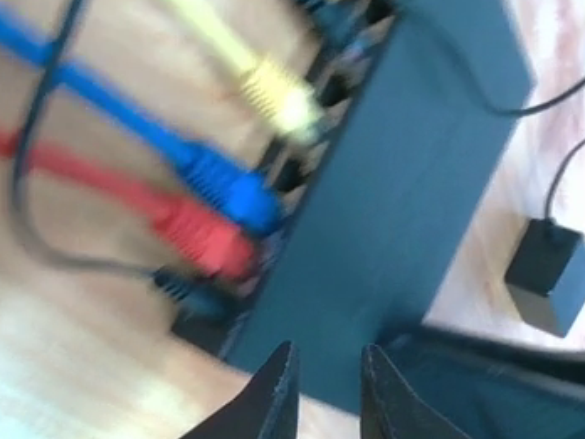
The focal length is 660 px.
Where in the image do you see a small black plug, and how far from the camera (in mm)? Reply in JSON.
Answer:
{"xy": [187, 298], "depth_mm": 173}

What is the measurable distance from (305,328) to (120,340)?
0.054 metres

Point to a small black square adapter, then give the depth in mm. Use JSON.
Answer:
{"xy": [548, 276], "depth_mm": 363}

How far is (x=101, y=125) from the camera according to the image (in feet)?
0.522

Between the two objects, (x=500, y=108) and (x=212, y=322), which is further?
(x=500, y=108)

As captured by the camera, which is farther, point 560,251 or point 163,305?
point 560,251

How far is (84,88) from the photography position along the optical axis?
144 mm

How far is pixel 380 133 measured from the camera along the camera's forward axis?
0.660ft

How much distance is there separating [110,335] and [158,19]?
81 mm

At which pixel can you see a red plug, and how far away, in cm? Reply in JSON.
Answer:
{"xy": [204, 244], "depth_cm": 17.0}

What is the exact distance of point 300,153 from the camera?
0.193m

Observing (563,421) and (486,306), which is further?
(486,306)

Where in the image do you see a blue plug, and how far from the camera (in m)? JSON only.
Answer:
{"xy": [224, 182], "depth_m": 0.172}

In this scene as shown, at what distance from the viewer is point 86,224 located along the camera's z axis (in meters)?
0.162

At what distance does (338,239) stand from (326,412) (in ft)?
0.340

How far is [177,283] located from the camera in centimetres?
17.1

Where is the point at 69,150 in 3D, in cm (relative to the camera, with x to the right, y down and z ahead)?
(-5.1, -1.5, 15.4)

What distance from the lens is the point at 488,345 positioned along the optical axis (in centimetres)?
25.5

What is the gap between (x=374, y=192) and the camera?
20.6 cm

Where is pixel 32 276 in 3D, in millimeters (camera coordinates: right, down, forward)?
(-60, 13, 155)

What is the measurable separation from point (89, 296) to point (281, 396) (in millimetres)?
77
